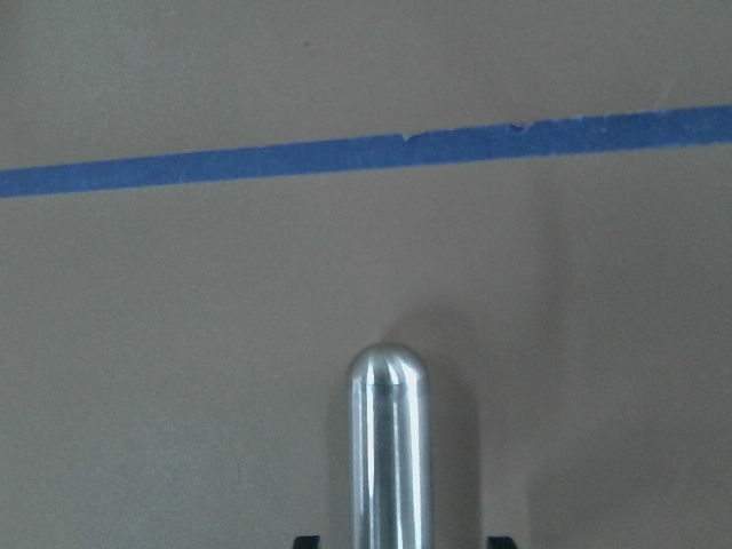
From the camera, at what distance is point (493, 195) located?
15.4 cm

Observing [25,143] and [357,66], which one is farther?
[25,143]

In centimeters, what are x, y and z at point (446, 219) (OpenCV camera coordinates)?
(2.4, -1.7, 15.7)

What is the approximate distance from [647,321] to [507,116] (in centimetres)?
6.9

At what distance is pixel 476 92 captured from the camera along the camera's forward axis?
152mm

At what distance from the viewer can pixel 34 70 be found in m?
0.186

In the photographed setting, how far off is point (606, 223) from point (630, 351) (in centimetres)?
3.6

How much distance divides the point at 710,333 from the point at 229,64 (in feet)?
0.529

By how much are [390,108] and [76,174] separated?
11.3 centimetres

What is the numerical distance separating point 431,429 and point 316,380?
0.130 ft

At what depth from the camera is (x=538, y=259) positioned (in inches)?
6.00

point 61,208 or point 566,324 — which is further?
point 61,208

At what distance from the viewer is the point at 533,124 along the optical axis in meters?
0.149

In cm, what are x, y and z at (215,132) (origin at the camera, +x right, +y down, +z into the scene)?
(-4.9, -4.7, 17.2)

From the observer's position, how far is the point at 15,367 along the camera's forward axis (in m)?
0.200

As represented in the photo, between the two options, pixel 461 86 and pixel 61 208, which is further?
pixel 61 208

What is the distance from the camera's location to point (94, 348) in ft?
0.627

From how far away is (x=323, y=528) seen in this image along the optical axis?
0.580ft

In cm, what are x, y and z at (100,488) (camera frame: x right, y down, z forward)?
(-9.9, 7.8, 19.7)

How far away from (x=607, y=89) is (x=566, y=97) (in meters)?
0.011

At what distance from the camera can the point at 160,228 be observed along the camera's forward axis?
180 millimetres
